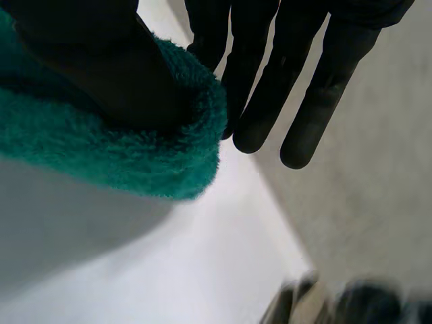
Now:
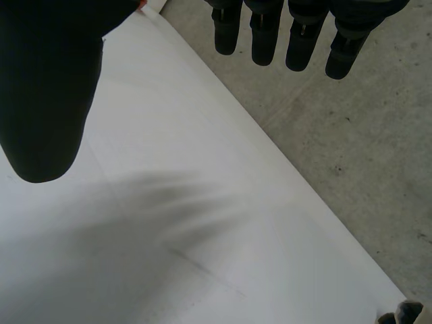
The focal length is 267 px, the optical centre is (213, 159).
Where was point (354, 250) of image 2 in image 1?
[280, 224]
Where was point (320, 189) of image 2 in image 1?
[263, 163]
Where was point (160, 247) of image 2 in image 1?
[74, 223]
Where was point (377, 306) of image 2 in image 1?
[284, 275]
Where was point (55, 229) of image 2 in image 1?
out of view
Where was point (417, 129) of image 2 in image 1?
[359, 122]
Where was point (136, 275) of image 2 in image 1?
[37, 256]
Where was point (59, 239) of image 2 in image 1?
out of view
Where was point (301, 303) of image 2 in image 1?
[218, 277]
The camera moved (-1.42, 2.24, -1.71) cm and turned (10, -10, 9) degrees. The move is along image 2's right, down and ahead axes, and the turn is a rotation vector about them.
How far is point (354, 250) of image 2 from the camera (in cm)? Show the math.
Same point in image 1: (280, 224)
Lens distortion: small
Corrected for the turn = (280, 224) rotated by (-10, 10, -9) degrees = (353, 265)
Shift in y = 265 − 250 = 15 px
Pixels from centre = 265 − 159 = 106 px
Depth = (focal length × move down − pixels from centre × move ahead) / shift = (267 × 2.24 − 106 × (-1.71)) / 15 = (598.08 − (-181.26)) / 15 = 779.34 / 15 = 52.0 cm
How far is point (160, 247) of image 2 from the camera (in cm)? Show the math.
Same point in image 1: (74, 223)
Lens distortion: small
Corrected for the turn = (74, 223) rotated by (-10, 10, -9) degrees = (137, 286)
Shift in y = 286 − 247 = 39 px
Pixels from centre = 286 − 159 = 127 px
Depth = (focal length × move down − pixels from centre × move ahead) / shift = (267 × 2.24 − 127 × (-1.71)) / 39 = (598.08 − (-217.17)) / 39 = 815.25 / 39 = 20.9 cm
